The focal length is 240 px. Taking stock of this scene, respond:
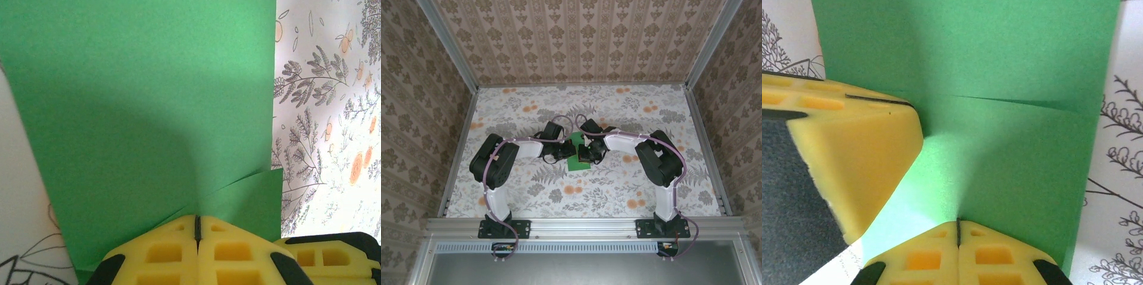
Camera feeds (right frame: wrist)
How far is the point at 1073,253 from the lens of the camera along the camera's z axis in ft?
0.245

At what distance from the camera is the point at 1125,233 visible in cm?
6.5

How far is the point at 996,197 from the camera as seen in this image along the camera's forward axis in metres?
0.078

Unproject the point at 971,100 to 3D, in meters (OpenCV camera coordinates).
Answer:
(0.006, -0.013, 0.072)

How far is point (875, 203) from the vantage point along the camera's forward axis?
0.210 ft

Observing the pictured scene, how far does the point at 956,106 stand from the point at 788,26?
0.082 metres

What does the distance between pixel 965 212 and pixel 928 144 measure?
0.094ft

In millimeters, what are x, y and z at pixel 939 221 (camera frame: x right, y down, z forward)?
(-5, 32, 96)

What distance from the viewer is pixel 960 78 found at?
0.072 m

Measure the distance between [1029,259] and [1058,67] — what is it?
5.1 cm

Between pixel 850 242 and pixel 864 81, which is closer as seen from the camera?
pixel 850 242

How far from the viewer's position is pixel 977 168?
78mm

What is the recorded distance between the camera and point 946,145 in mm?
82

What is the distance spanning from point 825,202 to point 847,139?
1.5cm

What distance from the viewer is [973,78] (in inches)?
2.75

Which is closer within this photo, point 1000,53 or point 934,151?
point 1000,53

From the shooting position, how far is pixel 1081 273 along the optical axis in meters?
0.076

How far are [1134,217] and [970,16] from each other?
0.231ft

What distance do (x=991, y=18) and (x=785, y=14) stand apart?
0.288ft

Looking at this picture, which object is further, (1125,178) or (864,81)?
(864,81)

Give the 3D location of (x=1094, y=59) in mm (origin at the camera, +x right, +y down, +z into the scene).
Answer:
(33, -19, 55)
